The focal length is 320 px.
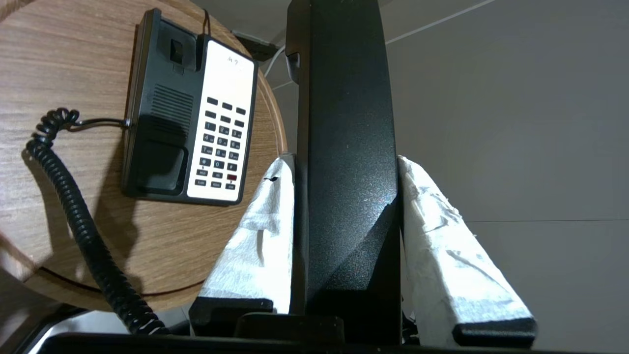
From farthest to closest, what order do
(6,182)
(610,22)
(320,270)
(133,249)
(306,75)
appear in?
(610,22) > (133,249) > (6,182) > (306,75) > (320,270)

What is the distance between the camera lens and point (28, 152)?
0.293 metres

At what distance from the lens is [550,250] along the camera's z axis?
664 millimetres

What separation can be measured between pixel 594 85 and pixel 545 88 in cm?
7.6

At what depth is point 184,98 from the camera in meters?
0.377

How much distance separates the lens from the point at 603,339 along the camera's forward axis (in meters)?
0.620

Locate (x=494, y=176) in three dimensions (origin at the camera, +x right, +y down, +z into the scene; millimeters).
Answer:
(407, -8, 726)

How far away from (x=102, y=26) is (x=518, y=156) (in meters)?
0.776

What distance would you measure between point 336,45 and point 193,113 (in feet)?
1.034

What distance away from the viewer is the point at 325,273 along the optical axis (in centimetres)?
8.8

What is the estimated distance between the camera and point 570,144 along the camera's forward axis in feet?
2.076

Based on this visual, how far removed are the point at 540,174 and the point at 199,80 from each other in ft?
2.252

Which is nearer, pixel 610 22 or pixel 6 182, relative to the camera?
pixel 6 182

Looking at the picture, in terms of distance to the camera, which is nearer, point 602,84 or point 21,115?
point 21,115

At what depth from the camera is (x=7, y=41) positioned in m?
0.306

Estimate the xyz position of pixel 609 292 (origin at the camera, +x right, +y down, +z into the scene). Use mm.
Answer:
(562, 216, 607)

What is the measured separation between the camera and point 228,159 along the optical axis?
1.378 feet
